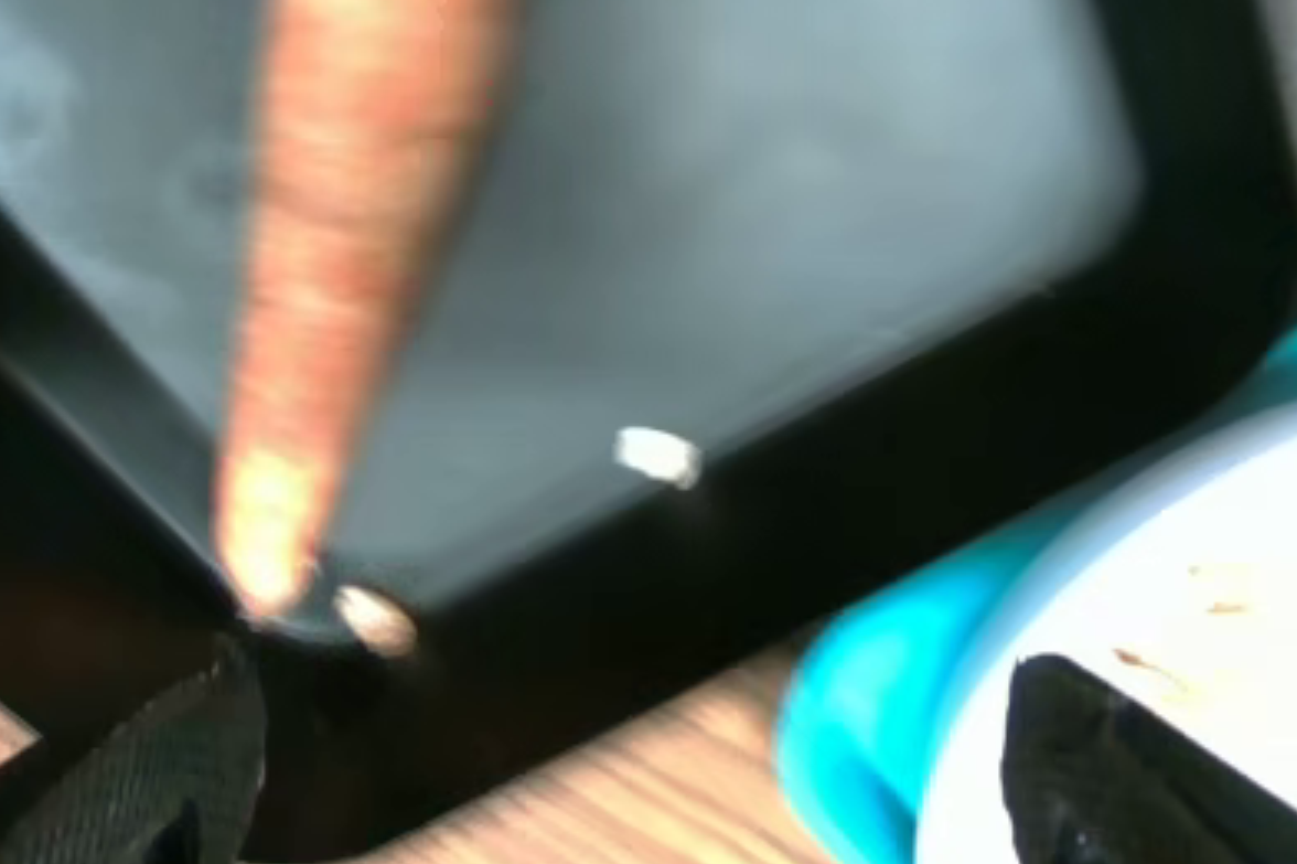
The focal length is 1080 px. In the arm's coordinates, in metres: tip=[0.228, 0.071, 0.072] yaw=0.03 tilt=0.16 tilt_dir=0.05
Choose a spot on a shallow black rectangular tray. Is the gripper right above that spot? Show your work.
Shallow black rectangular tray: pixel (878, 243)
Going straight down, the gripper lands at: (547, 300)
Error right in the image ≈ 0.053 m
Error up in the image ≈ 0.007 m
Image right, in the arm's axes = (cos(yaw), sin(yaw)) = (cos(0.03), sin(0.03)) = (1.000, 0.030)
Image up, in the arm's axes = (-sin(yaw), cos(yaw)) = (-0.030, 1.000)
Move = error right × image right + error up × image up = 0.053 × (1.000, 0.030) + 0.007 × (-0.030, 1.000) = (0.053, 0.009) m
New position = tip + move = (0.228, 0.071) + (0.053, 0.009) = (0.281, 0.080) m
Distance to move = √(0.053² + 0.009²) = 0.054 m
Lined up (within 0.02 m)? 0.054 ≥ 0.02, so no
